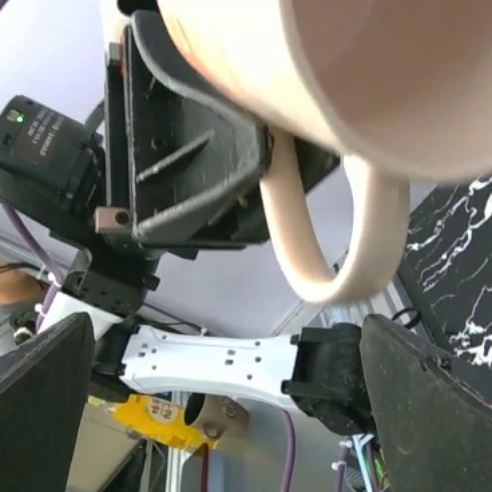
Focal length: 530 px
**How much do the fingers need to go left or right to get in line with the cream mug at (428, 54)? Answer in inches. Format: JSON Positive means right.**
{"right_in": 1.9}

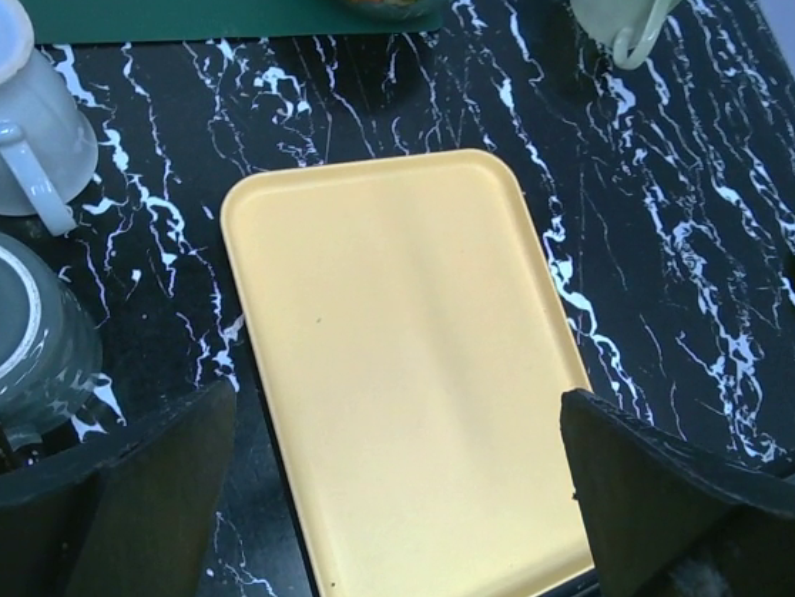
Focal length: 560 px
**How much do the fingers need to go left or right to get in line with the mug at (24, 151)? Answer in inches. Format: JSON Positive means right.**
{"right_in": -7.3}

